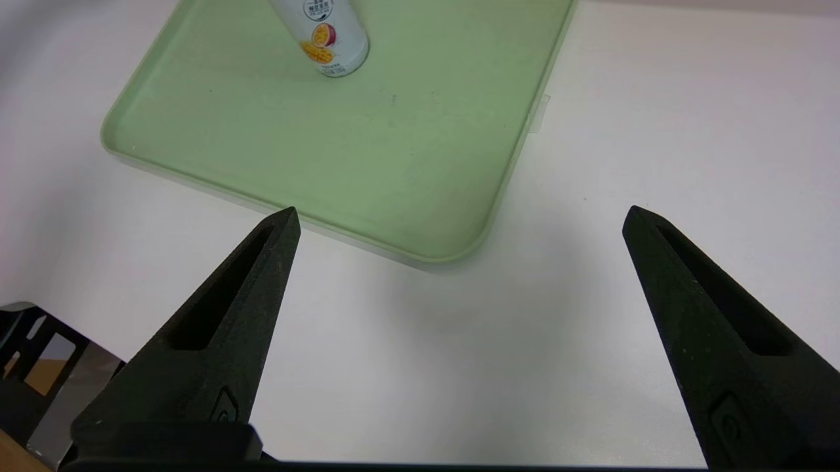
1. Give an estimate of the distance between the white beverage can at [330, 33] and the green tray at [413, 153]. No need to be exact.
4 inches
